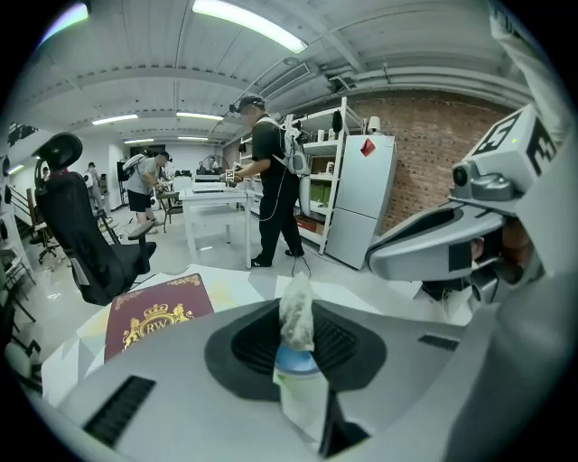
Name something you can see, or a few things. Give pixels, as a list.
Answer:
- pale crumpled wad (295, 314)
- maroon book (155, 318)

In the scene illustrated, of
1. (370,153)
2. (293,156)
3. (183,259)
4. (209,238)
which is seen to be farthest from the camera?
(209,238)

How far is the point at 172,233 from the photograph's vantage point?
189.0 centimetres

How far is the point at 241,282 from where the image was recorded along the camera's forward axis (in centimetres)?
24.9

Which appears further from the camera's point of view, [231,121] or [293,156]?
[231,121]

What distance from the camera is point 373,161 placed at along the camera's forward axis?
1133 millimetres

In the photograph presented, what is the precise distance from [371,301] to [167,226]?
11.126ft

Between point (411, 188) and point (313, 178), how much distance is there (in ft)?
4.17

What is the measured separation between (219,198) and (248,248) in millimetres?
554

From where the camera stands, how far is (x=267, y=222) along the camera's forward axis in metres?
1.19

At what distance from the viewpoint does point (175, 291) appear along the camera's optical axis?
0.486 feet

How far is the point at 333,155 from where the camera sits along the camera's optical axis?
6.439 ft

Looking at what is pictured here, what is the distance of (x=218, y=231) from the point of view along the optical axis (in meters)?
2.19

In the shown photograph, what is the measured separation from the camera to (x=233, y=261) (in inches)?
58.98

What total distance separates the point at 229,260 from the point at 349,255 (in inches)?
56.46

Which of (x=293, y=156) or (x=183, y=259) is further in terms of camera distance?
(x=183, y=259)

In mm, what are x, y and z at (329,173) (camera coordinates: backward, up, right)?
(-1594, 735, 498)

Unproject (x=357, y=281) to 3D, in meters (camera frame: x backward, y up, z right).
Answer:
(-1.383, -0.548, 0.756)
